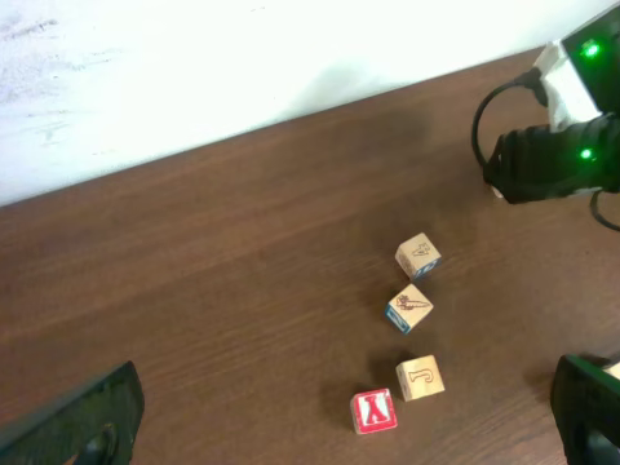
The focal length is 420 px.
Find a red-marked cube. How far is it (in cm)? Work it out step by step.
Position in the image: (372, 408)
Endpoints: (352, 416), (393, 407)
Apparent span = sqrt((393 - 352)**2 + (416 - 407)**2) = 42 px
Real span ~ 3.4 cm
Distance from the camera = focal length * real span / apparent span = 420 * 3.4 / 42 = 34.0 cm
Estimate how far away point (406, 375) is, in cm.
35.4
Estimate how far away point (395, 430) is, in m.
0.361
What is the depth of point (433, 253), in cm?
40.8
